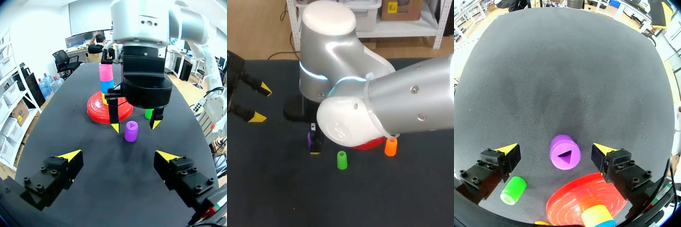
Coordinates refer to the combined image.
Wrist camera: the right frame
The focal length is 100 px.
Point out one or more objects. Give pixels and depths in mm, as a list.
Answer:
- purple cylinder [565,152]: 92 mm

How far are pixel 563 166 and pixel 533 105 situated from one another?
0.318ft

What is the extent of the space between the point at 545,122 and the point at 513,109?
0.057 meters

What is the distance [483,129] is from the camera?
0.422 ft

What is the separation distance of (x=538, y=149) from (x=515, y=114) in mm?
63

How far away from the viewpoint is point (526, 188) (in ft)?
0.404

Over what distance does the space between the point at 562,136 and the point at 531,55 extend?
0.152 metres

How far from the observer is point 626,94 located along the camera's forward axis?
0.160m

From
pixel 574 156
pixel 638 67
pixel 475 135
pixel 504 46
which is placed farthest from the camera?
pixel 638 67

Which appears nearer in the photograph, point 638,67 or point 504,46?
point 504,46

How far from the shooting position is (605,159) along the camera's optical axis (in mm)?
73

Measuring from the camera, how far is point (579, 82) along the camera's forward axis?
154 mm

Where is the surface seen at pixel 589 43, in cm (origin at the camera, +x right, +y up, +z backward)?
(4.9, 14.4, -16.8)

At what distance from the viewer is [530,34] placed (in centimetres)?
16.1

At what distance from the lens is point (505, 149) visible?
8.3 cm

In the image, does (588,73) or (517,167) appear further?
(588,73)

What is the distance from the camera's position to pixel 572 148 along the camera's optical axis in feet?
0.294

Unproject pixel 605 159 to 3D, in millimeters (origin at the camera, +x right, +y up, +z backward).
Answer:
(32, -38, -73)
